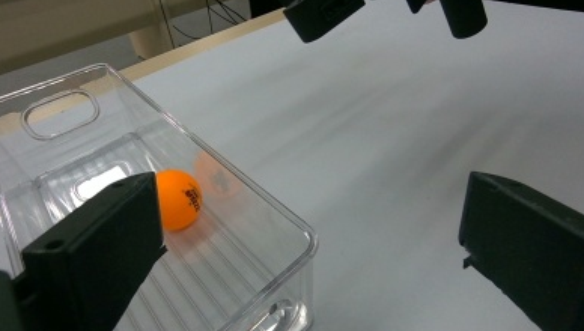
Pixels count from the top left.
Can you tell how far the surface at [465, 143] is from the camera? (Unit: m) Answer: I'd say 0.290 metres.
How far off is the orange ball at [178, 199] from whoever took this picture? (Unit: m) Answer: The depth is 0.209 metres.
the depth at the surface at [337, 92]? (Unit: m) Answer: The surface at [337, 92] sits about 0.362 metres away.
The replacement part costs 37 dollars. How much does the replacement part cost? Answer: 37 dollars
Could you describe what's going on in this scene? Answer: A clear plastic bin with an orange ball inside sits on a pale tabletop. Dark gripper fingers reach in from the left and right, and more dark equipment shows at the top. Some cables are visible in the background beyond the table's edge.
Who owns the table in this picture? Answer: The photo can't tell me who owns the table.
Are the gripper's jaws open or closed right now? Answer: They're open.
